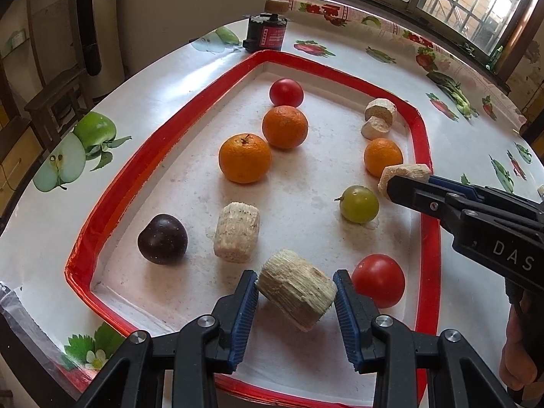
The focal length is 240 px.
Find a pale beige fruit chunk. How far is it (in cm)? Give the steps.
Location: (296, 286)
Endpoints: (268, 259), (324, 313)
Span in the image = √((324 − 268)² + (313 − 259)²) = 78 px
Physical span ≈ 3.6 cm
Distance = focal length × physical span / span in the image = 240 × 3.6 / 78 = 11.1 cm
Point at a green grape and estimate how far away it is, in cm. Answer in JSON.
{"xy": [358, 201], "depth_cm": 14.9}
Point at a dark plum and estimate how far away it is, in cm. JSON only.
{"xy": [162, 241], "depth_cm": 10.7}
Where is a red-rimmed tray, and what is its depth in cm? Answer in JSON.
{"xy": [98, 232], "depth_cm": 10.1}
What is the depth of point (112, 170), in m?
0.142
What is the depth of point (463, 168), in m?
0.255
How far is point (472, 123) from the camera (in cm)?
37.2
